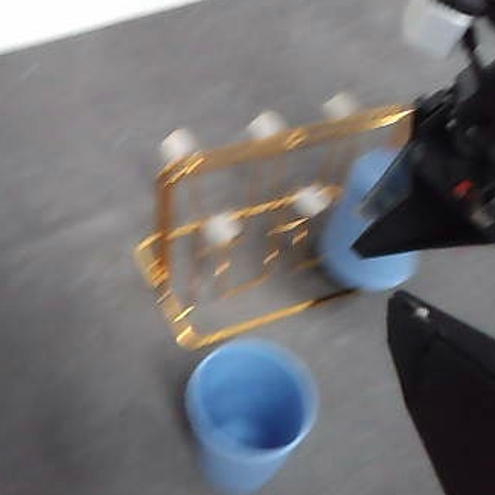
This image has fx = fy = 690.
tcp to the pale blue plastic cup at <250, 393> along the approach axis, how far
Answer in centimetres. 32.5 centimetres or so.
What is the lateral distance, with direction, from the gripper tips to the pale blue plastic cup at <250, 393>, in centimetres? 5.7 centimetres to the right to line up with the pale blue plastic cup at <250, 393>.
